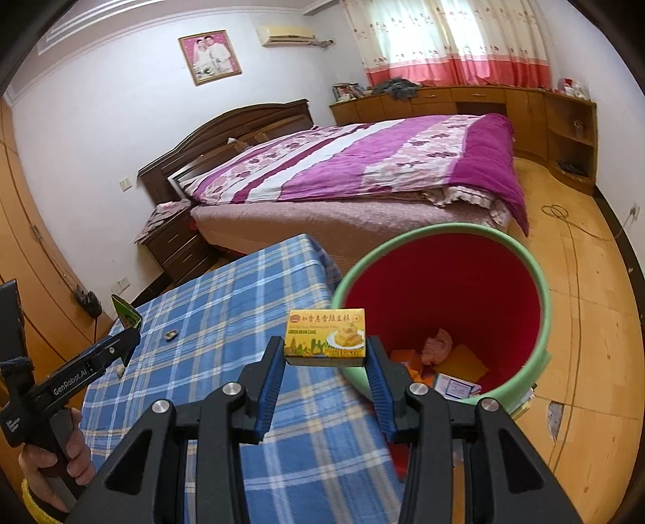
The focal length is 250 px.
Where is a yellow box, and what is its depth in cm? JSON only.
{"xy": [325, 333], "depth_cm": 11.7}
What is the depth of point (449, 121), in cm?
125.9
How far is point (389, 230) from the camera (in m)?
0.665
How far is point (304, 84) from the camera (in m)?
2.443
